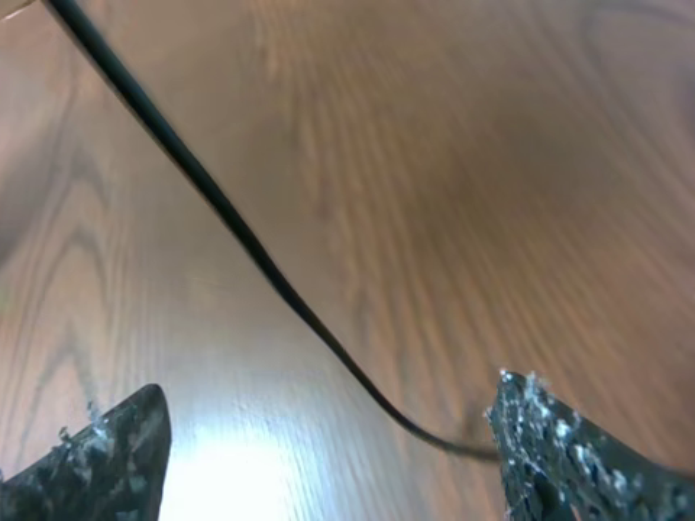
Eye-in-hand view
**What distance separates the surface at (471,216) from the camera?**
30.2 cm.

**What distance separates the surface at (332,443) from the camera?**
25.6 cm.

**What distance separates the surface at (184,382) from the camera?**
30.1 cm.

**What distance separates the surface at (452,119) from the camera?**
34.6 cm.

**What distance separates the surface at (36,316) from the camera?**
37.4 cm.

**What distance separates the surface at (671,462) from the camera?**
21.2 cm.

